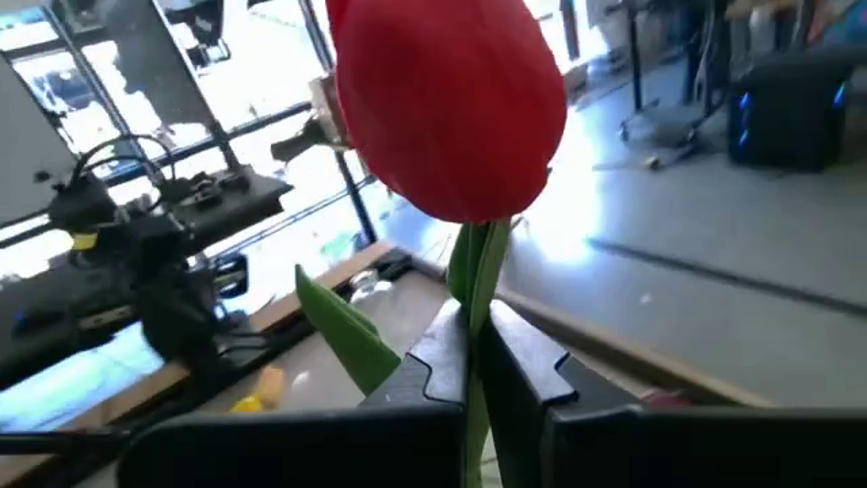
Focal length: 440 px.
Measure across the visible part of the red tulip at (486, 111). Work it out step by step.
True size ≈ 4.1 cm
Edge pixels: (344, 111), (565, 111)
Apparent size = 565 - 344 = 221 px
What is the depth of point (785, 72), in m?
2.267
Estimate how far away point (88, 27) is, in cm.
270.2
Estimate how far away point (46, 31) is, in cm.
260.1
